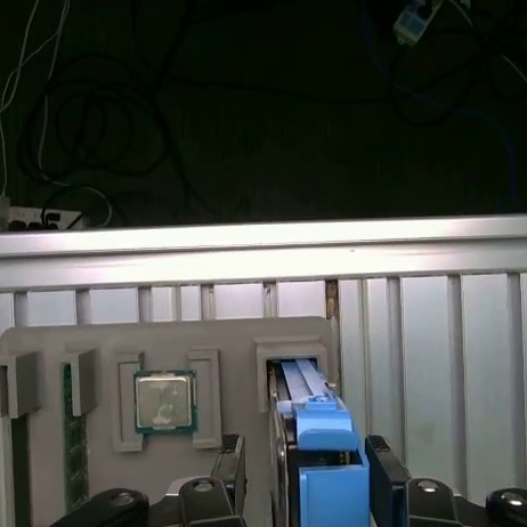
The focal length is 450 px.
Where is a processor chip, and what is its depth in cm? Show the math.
Position in the image: (164, 400)
Opposite edges: (164, 371), (165, 432)
Size in pixels = √((165 − 164)² + (432 − 371)²) = 61 px
Actual size ≈ 3.6 cm
Depth = focal length × actual size / size in pixels = 450 × 3.6 / 61 = 26.6 cm
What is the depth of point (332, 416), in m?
0.14
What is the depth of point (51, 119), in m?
1.10
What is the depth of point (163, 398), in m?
0.27
